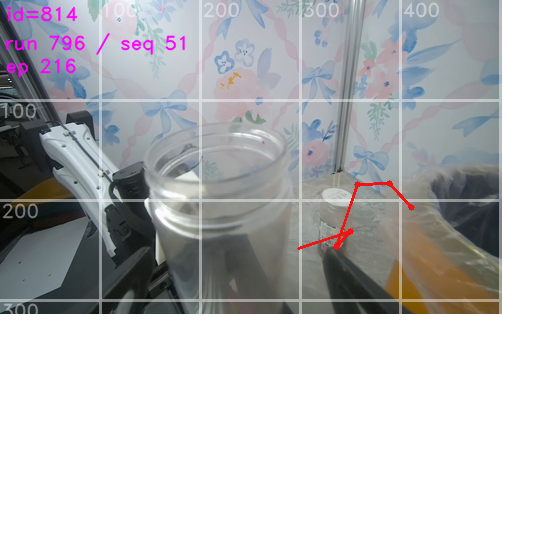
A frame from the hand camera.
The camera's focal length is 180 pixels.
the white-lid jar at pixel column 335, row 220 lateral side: Right
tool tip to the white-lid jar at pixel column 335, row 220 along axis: 8.9 inches
